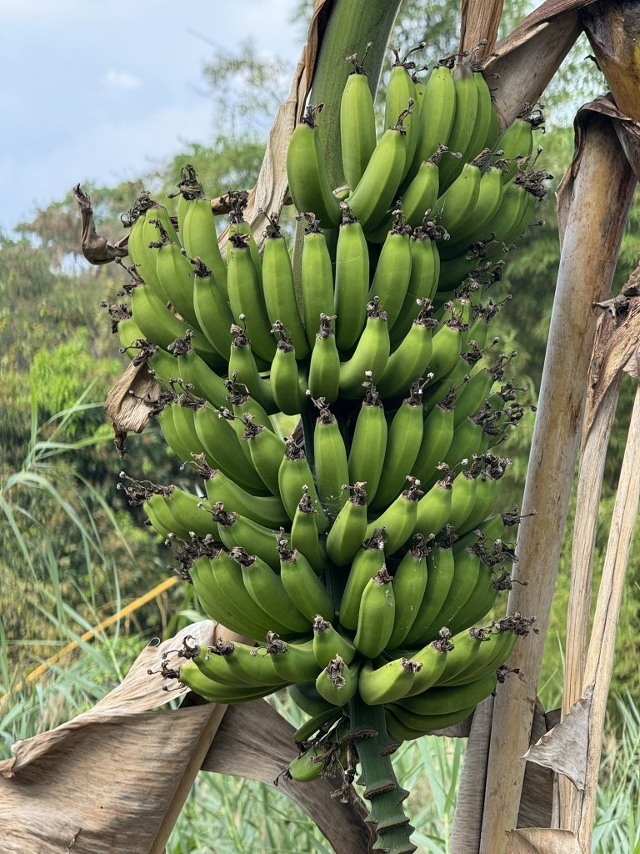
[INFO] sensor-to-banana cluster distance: 5 feet.
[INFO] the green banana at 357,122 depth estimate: 5 feet.
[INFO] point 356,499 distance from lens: 4 feet.
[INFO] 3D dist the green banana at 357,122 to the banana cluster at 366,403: 1 foot.
